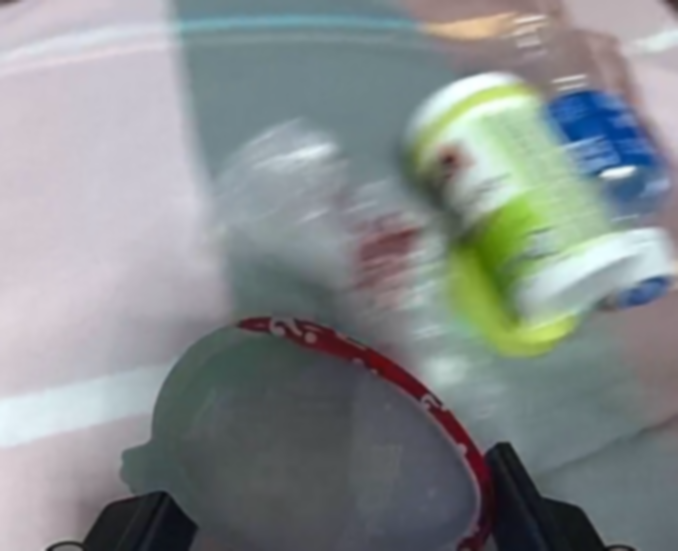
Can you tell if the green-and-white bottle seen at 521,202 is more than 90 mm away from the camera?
yes
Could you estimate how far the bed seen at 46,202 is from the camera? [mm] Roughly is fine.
195 mm
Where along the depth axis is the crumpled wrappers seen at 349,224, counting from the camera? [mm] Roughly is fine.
172 mm
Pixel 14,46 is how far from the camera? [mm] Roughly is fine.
250 mm
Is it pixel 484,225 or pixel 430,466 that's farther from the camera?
pixel 484,225
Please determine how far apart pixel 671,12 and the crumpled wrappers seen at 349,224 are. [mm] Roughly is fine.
415 mm
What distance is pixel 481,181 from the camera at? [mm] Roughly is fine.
175 mm
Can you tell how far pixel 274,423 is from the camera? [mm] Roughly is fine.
112 mm
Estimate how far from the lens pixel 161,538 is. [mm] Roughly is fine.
83 mm
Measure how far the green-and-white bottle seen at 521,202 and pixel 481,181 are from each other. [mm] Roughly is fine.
16 mm
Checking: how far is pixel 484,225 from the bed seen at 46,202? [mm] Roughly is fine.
167 mm
